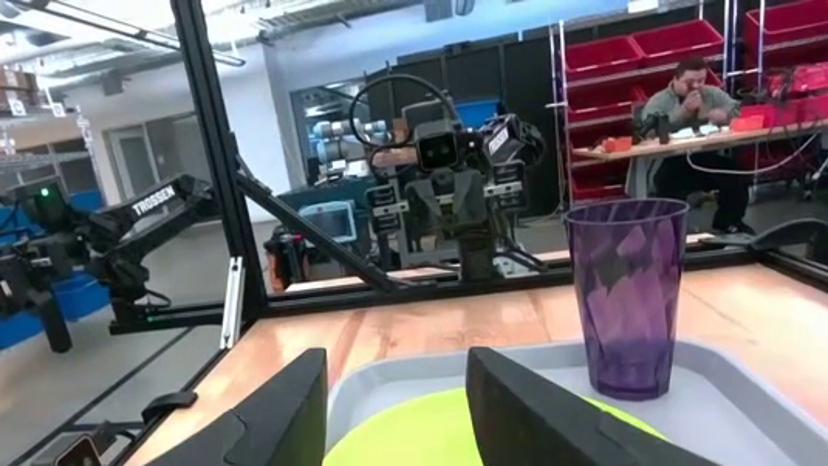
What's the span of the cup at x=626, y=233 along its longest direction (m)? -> 0.171
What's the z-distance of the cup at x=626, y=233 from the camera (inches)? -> 15.2
